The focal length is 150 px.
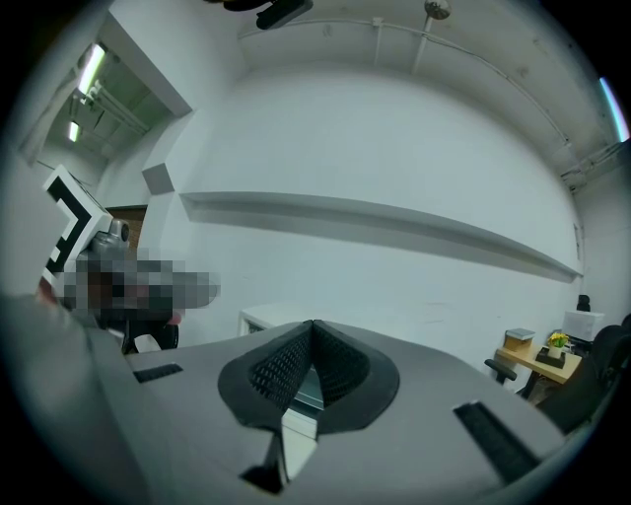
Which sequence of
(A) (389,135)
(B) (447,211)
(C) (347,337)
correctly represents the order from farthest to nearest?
(A) (389,135) → (B) (447,211) → (C) (347,337)

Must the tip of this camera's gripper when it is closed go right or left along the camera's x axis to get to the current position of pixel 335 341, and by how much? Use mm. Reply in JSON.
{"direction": "right", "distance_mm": 21}

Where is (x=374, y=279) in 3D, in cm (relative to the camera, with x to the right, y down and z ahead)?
(30.4, 15.1, 71.7)

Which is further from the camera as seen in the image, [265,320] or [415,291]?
[415,291]

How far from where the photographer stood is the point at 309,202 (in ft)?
2.418

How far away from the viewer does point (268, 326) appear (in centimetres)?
30.2

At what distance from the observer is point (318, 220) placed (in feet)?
2.607

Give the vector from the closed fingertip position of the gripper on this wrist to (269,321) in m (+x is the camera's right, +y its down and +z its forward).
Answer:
(-0.096, 0.111, 0.211)

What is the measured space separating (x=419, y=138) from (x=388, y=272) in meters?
0.795

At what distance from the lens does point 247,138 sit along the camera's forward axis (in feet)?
2.491

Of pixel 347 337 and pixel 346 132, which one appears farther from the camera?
pixel 346 132

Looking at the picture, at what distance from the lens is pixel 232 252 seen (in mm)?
826

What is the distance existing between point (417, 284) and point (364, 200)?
1.702ft

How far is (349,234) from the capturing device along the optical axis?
2.513 ft

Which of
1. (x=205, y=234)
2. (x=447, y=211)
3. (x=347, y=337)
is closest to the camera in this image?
(x=347, y=337)

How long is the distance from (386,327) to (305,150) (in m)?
1.012

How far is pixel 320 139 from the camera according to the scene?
0.693m

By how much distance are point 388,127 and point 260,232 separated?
96.4 cm

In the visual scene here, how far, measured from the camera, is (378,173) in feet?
2.062

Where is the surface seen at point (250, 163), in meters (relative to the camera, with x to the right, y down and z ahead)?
(-0.350, -0.479, 0.722)

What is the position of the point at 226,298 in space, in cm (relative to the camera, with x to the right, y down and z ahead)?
(-52.1, 28.8, 78.8)

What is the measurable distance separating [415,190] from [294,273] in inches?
28.56

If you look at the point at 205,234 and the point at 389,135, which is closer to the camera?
the point at 389,135

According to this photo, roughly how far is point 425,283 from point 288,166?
941 millimetres

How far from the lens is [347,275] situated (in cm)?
73.6

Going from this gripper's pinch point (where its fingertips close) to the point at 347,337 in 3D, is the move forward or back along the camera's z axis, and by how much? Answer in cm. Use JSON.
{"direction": "back", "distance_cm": 2.5}

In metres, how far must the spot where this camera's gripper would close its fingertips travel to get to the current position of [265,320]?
0.259
